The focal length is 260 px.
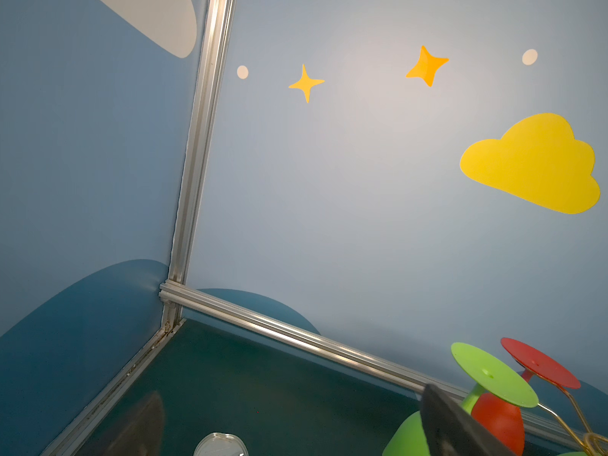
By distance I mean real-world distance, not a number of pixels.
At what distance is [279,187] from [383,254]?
0.825ft

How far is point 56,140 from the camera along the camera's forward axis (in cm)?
26.3

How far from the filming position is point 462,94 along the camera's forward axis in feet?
1.541

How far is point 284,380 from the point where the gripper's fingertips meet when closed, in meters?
0.487

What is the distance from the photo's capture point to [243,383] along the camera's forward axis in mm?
473

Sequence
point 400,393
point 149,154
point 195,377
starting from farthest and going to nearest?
point 400,393
point 195,377
point 149,154

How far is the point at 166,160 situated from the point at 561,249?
754 millimetres

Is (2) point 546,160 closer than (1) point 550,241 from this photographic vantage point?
Yes

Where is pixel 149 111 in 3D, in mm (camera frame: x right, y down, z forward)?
(-232, -161, 387)

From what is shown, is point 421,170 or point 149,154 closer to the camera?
point 149,154

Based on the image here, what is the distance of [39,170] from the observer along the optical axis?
9.96 inches

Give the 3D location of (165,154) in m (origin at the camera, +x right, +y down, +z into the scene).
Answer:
(-0.246, -0.120, 0.452)

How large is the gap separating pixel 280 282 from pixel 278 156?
0.254 metres

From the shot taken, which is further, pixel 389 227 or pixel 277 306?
pixel 277 306

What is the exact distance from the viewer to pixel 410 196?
1.681 ft

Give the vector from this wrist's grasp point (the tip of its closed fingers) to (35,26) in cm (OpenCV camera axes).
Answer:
(-22.5, -22.2, 13.7)

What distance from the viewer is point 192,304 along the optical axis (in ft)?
1.784

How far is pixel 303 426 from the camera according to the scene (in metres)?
0.437

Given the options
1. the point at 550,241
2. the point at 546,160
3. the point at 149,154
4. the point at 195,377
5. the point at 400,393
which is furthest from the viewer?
the point at 400,393

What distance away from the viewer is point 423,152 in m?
0.493

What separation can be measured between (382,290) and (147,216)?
488 millimetres

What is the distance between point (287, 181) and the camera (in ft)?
1.708

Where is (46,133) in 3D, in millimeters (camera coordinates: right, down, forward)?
(-258, -89, 253)

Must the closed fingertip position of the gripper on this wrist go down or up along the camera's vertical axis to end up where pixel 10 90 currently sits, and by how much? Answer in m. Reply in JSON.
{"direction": "up", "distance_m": 0.169}

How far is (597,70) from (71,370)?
905 mm

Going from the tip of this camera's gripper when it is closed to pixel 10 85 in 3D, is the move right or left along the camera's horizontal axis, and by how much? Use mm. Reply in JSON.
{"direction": "left", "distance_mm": 243}

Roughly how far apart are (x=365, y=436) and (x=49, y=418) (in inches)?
20.19
